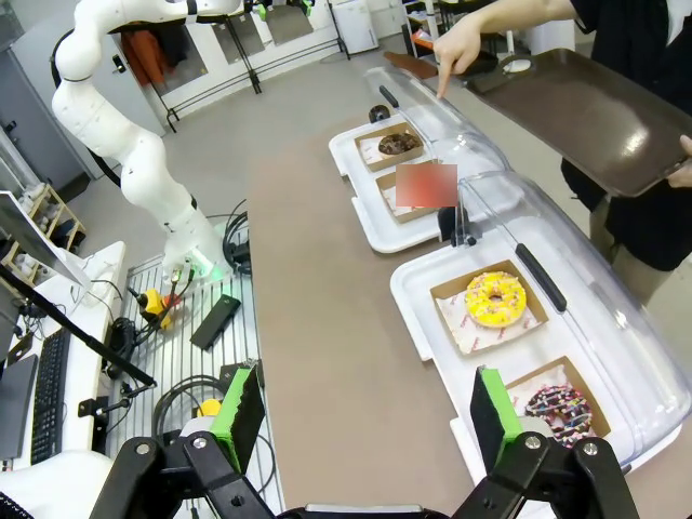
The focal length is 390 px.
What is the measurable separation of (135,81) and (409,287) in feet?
12.02

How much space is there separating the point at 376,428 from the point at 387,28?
412.8cm

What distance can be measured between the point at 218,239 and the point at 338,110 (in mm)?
2091

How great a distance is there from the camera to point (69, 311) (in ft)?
3.34

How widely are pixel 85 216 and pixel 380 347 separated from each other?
347.6 cm

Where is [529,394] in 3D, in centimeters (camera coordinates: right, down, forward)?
(24.2, 16.7, 46.2)

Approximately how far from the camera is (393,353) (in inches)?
23.27

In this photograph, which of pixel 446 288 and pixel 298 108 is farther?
pixel 298 108

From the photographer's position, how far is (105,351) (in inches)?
24.95

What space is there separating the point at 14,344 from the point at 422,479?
4.553 feet

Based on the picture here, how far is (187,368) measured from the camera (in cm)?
86.1

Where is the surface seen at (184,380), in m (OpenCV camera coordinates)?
(-0.364, 0.251, 0.803)

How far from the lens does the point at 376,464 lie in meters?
0.49

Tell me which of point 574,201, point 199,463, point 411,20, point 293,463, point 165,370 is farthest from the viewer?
point 411,20

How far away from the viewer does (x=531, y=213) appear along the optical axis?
0.65m

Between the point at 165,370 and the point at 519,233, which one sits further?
the point at 165,370

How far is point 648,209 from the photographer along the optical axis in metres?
0.52

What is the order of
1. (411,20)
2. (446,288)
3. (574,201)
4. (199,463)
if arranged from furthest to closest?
(411,20) > (574,201) > (446,288) > (199,463)

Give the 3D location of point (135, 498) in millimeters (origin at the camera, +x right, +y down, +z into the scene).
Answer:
(-50, 55, 72)

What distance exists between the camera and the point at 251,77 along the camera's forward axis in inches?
138.57

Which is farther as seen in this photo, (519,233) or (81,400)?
(81,400)

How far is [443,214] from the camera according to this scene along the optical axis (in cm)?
64.9

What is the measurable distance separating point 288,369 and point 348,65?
3469 millimetres
